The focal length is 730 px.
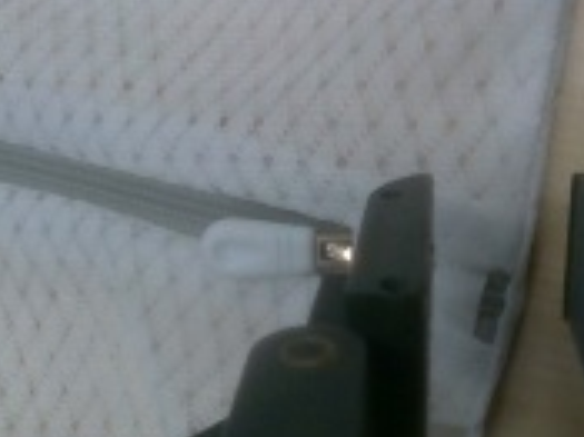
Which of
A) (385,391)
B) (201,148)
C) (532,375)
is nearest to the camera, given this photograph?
(385,391)

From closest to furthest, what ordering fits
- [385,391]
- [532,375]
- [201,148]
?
[385,391]
[532,375]
[201,148]

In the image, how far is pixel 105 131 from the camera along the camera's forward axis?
15.3cm

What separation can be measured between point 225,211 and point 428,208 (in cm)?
5.4

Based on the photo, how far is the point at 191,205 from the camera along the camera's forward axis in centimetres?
14.7

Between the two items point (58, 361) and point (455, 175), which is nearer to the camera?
point (455, 175)

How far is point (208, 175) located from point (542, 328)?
70mm

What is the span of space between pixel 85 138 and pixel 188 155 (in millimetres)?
23

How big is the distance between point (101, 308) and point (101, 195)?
23 mm

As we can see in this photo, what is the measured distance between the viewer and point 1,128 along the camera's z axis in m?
0.16

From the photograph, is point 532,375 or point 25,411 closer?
point 532,375

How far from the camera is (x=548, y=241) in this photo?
4.45 inches

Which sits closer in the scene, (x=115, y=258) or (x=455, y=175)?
(x=455, y=175)

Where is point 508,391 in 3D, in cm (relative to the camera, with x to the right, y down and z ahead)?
(3.4, 2.7, 11.0)

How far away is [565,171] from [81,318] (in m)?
0.10

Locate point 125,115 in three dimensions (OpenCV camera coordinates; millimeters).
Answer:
(-31, -20, 150)

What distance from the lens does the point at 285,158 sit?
0.411 feet

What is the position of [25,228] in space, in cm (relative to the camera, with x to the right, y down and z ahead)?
(-5.0, 0.2, 15.3)

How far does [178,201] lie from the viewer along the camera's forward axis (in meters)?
0.15

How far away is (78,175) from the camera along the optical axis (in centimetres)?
15.7

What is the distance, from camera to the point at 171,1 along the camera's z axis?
13.4 centimetres

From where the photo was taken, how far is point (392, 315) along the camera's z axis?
74 millimetres

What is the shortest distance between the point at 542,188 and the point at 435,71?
2.8cm
